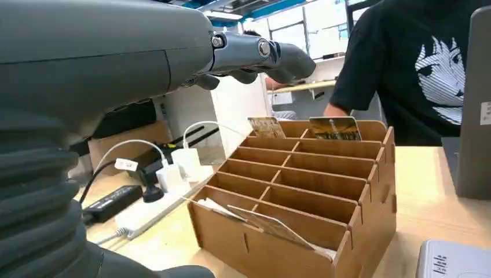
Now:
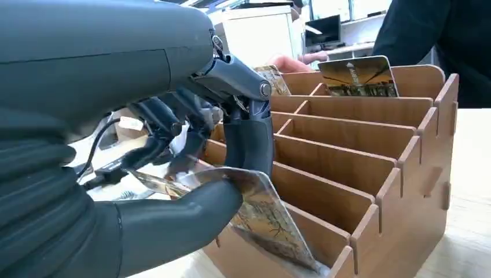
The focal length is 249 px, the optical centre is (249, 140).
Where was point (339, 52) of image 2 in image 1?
[300, 89]
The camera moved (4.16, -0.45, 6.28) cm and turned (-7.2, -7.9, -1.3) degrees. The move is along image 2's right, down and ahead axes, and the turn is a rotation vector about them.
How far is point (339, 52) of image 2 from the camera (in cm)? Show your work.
Same point in image 1: (300, 89)
Lens distortion: small
Corrected for the turn = (300, 89) rotated by (7.2, 7.9, 1.3) degrees = (341, 54)
Disparity in x = 341 − 339 = 2 px, too small to triangulate
Estimated depth ≈ 215.3 cm
